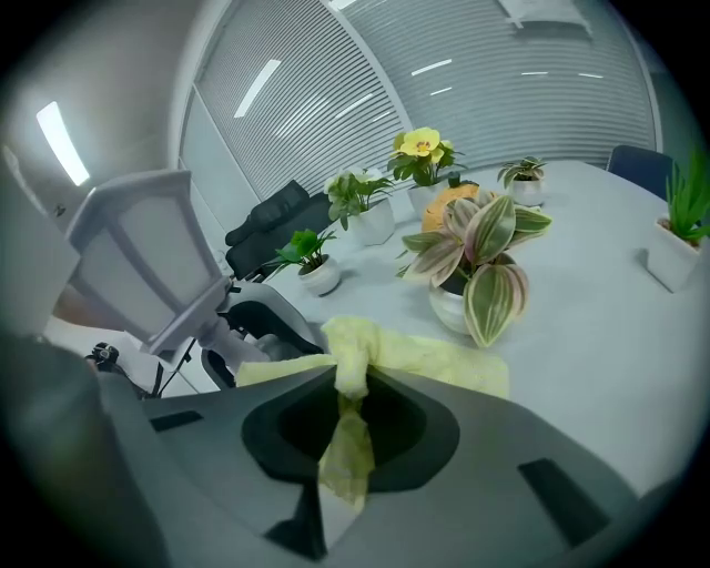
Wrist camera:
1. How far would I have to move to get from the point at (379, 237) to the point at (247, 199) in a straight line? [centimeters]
141.8 cm
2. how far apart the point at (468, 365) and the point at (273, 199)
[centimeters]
104.4 cm
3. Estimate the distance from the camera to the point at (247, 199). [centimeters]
117.3 cm
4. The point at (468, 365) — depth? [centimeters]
10.1 cm
